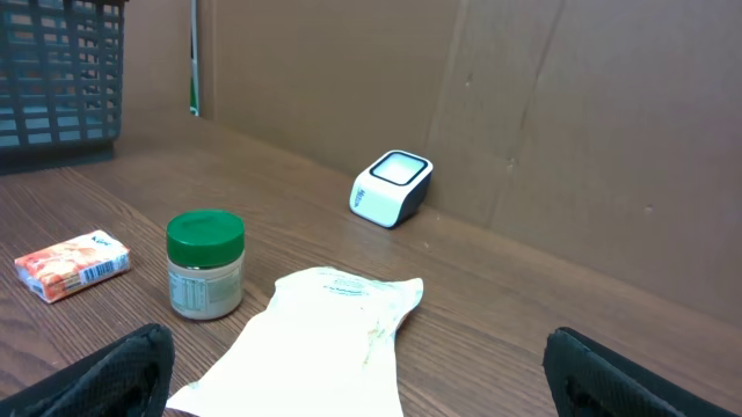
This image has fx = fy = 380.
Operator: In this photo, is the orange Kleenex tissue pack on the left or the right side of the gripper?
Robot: Left.
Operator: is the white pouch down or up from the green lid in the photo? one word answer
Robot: Down.
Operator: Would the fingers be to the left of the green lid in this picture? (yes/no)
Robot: No.
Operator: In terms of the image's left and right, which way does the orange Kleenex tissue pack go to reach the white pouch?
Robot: Right.
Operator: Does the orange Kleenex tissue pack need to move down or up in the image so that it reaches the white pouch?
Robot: Down.
